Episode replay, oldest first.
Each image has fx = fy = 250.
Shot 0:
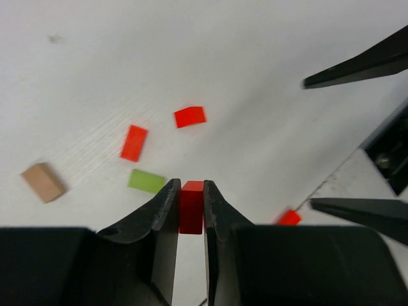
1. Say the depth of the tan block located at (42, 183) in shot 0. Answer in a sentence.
The distance from the camera to the tan block located at (42, 183) in shot 0 is 32.2 cm.
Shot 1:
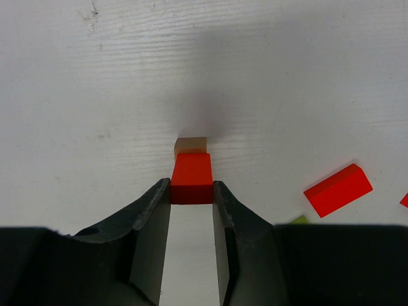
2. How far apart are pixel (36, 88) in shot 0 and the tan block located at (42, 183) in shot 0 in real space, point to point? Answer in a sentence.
A straight line from pixel (36, 88) in shot 0 to the tan block located at (42, 183) in shot 0 would be 13.3 cm long.
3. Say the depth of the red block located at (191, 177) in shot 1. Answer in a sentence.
The camera sees the red block located at (191, 177) in shot 1 at a depth of 14.9 cm.
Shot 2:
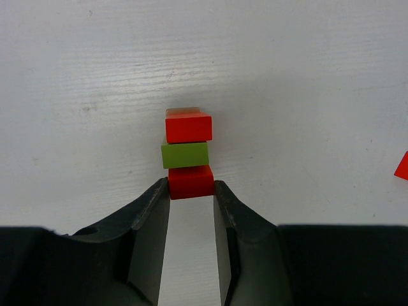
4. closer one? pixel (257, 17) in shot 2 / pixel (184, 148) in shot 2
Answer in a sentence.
Between pixel (257, 17) in shot 2 and pixel (184, 148) in shot 2, the one that comes first in depth is pixel (184, 148) in shot 2.
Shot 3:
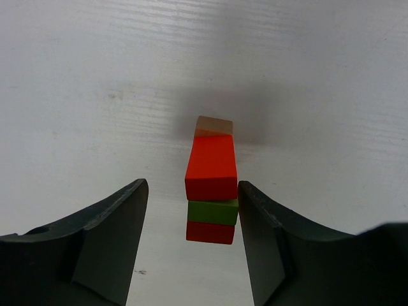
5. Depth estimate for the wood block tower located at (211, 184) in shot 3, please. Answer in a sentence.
The z-distance from the camera to the wood block tower located at (211, 184) in shot 3 is 11.7 cm.
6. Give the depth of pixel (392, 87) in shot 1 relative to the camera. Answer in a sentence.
From the lens, pixel (392, 87) in shot 1 is about 18.8 cm away.
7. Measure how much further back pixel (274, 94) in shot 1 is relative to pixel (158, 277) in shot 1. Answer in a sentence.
Compared with pixel (158, 277) in shot 1, pixel (274, 94) in shot 1 is farther from the lens by 8.6 cm.
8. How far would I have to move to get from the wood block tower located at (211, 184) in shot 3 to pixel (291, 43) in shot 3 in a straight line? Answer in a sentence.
As the crow flies, the wood block tower located at (211, 184) in shot 3 to pixel (291, 43) in shot 3 is 10.2 cm.
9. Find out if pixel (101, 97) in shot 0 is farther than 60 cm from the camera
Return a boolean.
False
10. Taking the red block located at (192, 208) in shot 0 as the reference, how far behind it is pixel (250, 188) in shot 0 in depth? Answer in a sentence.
Measured from the camera, pixel (250, 188) in shot 0 sits behind the red block located at (192, 208) in shot 0 by 27.0 cm.
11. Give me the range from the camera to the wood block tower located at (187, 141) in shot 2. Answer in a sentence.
The scene depth at the wood block tower located at (187, 141) in shot 2 is 13.1 cm.
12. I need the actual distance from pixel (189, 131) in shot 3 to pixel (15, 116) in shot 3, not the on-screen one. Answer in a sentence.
A straight line from pixel (189, 131) in shot 3 to pixel (15, 116) in shot 3 would be 13.5 cm long.
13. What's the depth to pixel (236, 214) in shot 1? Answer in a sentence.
The camera is separated from pixel (236, 214) in shot 1 by 9.0 cm.
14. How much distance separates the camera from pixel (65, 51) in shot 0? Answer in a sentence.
Measured from the camera, pixel (65, 51) in shot 0 is 34.8 cm away.
